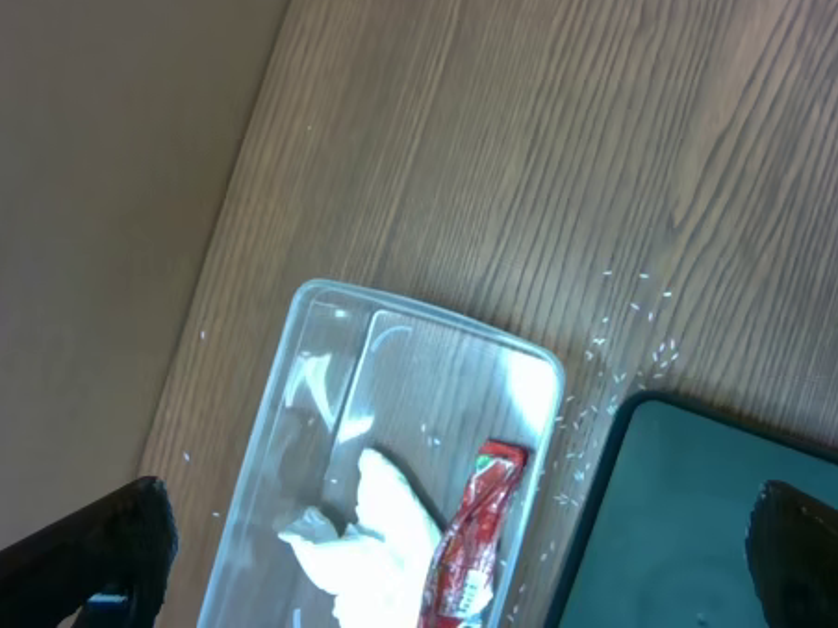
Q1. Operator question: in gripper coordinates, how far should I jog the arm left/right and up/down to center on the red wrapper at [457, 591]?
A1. Left by 0.1 inches, down by 11.2 inches

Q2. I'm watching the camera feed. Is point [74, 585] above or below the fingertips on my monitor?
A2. Below

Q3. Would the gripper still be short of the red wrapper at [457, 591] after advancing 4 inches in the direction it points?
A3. Yep

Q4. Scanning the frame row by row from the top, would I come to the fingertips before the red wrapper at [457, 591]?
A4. Yep

